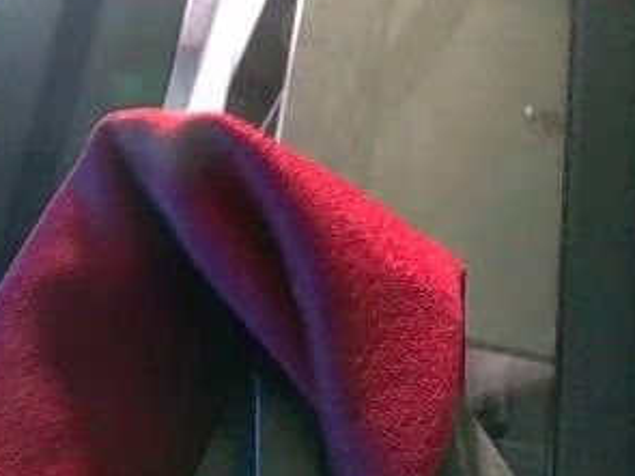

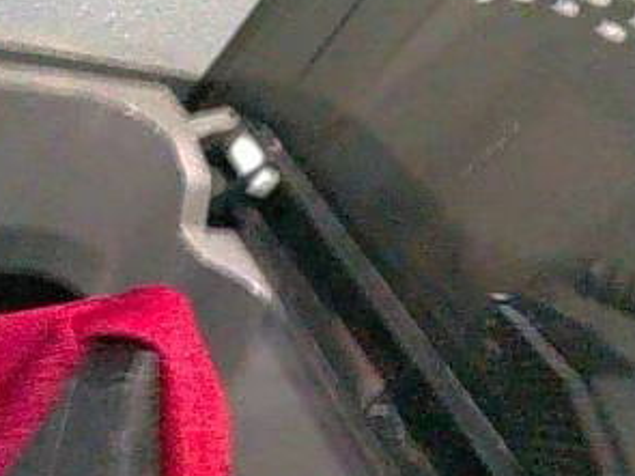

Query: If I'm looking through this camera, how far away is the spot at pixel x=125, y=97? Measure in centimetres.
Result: approx. 31.8 centimeters
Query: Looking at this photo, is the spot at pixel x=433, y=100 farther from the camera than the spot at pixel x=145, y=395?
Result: yes
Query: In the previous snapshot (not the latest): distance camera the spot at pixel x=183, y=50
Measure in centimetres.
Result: approx. 81.0 centimeters
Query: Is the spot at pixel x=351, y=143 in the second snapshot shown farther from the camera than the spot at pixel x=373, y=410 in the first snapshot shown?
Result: yes
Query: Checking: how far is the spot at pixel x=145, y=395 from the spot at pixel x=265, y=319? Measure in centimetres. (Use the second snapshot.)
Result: approx. 23.6 centimeters
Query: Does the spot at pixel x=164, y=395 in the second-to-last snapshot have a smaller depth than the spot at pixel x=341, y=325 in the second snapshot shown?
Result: yes
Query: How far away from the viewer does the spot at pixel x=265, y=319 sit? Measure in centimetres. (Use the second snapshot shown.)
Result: approx. 32.5 centimeters
